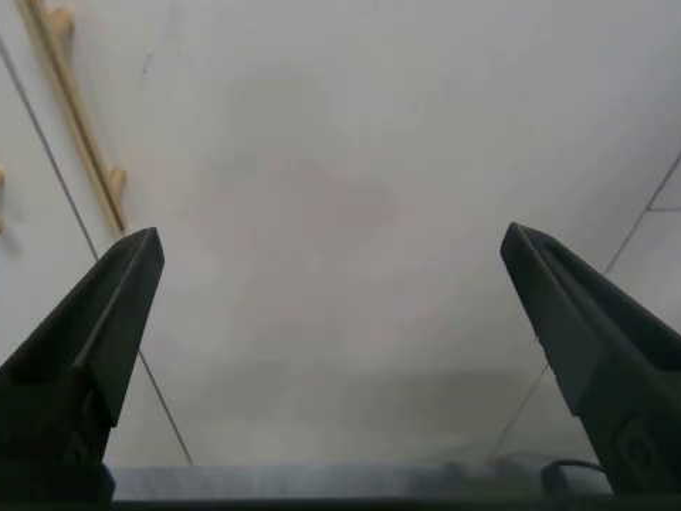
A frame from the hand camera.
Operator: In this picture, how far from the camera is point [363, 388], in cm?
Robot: That's 46.6 centimetres.
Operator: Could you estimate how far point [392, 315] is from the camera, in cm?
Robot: 38.0 centimetres or so.
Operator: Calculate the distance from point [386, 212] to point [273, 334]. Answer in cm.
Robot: Just about 15.6 centimetres.
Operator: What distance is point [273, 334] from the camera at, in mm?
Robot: Depth: 386 millimetres.
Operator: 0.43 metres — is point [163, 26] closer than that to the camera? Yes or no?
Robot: yes
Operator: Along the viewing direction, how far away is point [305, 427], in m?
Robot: I'd say 0.529 metres.
